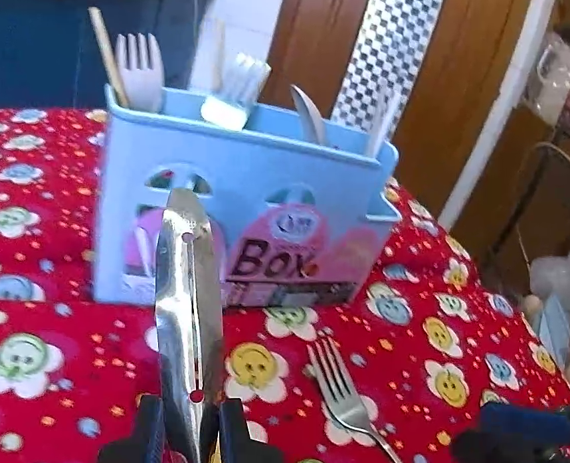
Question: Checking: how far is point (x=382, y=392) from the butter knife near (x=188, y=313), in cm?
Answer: Around 15.4 cm.

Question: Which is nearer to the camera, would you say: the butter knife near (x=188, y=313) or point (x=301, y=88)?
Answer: The butter knife near (x=188, y=313).

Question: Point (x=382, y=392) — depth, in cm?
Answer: Around 22.7 cm.

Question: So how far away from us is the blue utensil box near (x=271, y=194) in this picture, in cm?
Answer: Around 21.0 cm.

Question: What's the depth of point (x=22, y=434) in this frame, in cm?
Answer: Around 13.1 cm.

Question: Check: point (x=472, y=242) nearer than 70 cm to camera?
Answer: No.

